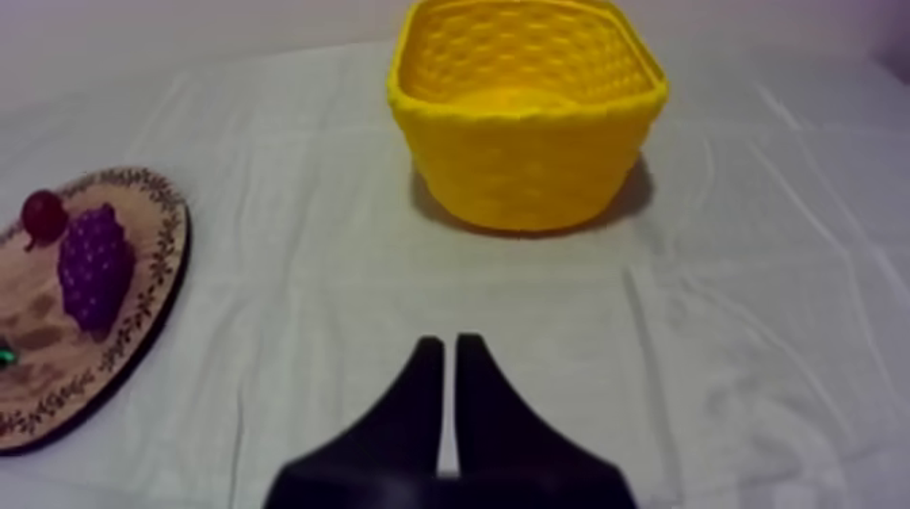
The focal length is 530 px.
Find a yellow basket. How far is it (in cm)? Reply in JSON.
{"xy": [528, 81], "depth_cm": 47.7}
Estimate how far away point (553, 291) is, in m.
0.329
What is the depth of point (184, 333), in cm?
31.6
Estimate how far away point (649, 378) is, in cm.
28.3
